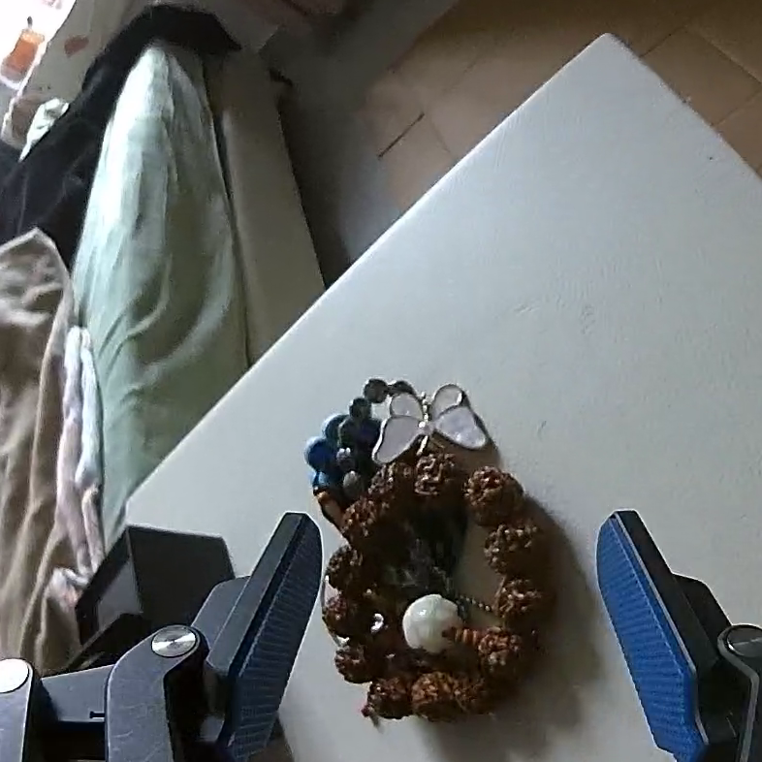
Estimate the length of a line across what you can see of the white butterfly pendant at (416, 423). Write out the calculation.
Actual size ≈ 3.5 cm
Edge pixels: (381, 429), (475, 415)
Size in the image = √((475 − 381)² + (429 − 415)²) = 95 px
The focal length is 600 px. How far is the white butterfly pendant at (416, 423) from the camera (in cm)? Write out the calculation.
Distance from the camera = focal length × actual size / size in the image = 600 × 3.5 / 95 = 22.1 cm
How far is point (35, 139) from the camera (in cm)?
105.5
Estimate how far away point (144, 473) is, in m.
0.445
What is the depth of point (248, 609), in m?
0.084
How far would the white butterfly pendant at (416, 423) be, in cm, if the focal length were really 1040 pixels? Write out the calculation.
Distance from the camera = focal length × actual size / size in the image = 1040 × 3.5 / 95 = 38.3 cm
